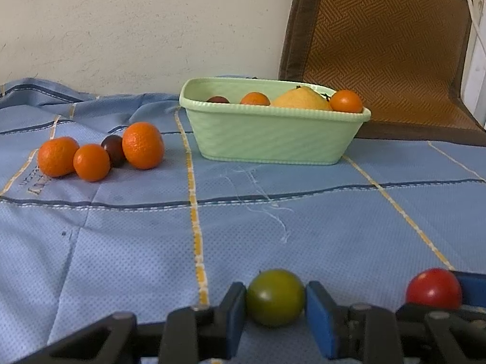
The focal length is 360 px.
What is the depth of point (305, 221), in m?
0.238
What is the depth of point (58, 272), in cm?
16.3
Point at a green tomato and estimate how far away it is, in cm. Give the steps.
Location: (275, 297)
Opposite edges: (275, 269), (275, 328)
Size in pixels = 328 - 269 = 59 px
Actual size ≈ 2.6 cm
Depth = focal length × actual size / size in pixels = 360 × 2.6 / 59 = 15.9 cm
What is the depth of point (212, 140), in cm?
29.6
